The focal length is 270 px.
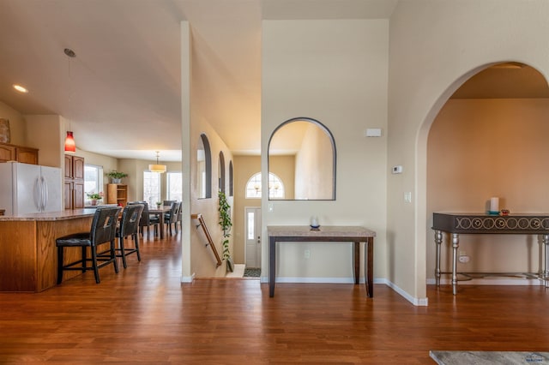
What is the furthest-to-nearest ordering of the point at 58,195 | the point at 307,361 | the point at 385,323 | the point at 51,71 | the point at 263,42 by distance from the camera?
the point at 58,195 > the point at 51,71 > the point at 263,42 > the point at 385,323 > the point at 307,361

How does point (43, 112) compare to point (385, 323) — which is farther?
point (43, 112)

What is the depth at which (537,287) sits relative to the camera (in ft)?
10.9

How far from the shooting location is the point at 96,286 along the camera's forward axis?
132 inches

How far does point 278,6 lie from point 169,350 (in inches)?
147

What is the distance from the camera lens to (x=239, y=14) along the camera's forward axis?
3340 millimetres

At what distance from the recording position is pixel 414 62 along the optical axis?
9.62 ft

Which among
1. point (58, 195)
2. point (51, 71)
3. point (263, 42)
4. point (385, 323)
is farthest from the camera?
point (58, 195)

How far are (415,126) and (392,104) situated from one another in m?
0.65

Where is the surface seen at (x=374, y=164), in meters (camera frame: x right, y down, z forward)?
(1.32, -0.23, 3.54)

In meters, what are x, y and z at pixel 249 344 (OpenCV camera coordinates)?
(-0.20, 1.27, 2.10)

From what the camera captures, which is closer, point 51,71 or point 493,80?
point 493,80

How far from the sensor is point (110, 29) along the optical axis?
3.60 meters

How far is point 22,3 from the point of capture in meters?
3.32

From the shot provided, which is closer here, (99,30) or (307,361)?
(307,361)

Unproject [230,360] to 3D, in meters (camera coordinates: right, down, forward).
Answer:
(-0.31, 1.27, 1.91)

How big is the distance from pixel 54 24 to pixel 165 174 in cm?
745

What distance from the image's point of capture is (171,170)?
10.7 m

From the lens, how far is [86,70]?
4492 millimetres

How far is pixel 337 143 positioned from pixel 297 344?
7.79ft

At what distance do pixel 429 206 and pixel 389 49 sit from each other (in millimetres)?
2084

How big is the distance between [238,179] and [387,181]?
19.9 feet

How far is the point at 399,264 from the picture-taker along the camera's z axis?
10.5ft
